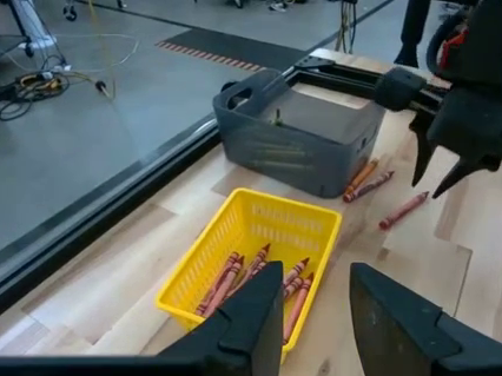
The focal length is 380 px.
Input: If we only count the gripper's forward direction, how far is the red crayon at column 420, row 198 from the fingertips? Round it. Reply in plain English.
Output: That'd be 14 inches.
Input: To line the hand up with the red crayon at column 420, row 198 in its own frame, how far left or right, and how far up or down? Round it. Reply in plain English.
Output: Move 6 inches to the right and 3 inches down.
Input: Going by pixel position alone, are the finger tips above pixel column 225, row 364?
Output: Yes.
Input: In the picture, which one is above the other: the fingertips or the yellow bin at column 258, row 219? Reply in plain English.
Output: In the picture, the yellow bin at column 258, row 219 is above the fingertips.
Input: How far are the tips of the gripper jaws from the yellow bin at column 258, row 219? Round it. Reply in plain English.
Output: 11 inches, roughly.
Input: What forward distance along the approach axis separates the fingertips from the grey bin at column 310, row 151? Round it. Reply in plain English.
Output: 13 inches forward.
